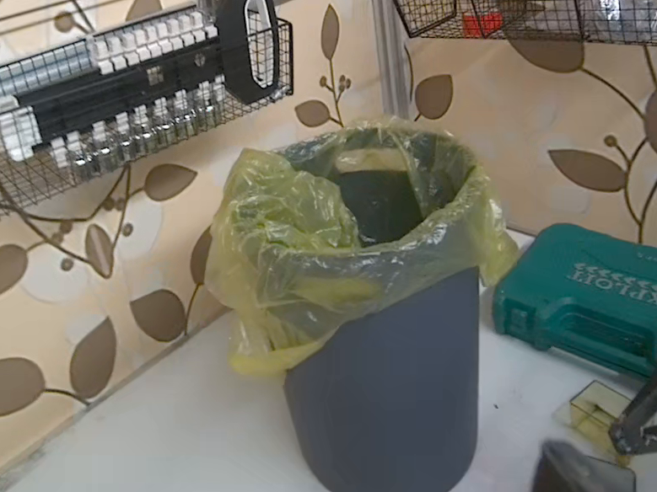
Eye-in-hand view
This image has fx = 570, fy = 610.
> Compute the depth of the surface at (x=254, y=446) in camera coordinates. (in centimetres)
66.0 centimetres.
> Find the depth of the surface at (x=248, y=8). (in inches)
23.0 inches.
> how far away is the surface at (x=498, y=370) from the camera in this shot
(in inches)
28.0 inches.
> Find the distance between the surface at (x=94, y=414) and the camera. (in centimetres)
72.5 centimetres.
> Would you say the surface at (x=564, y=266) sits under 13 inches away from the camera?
No.
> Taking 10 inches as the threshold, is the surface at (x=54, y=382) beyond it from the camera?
Yes.
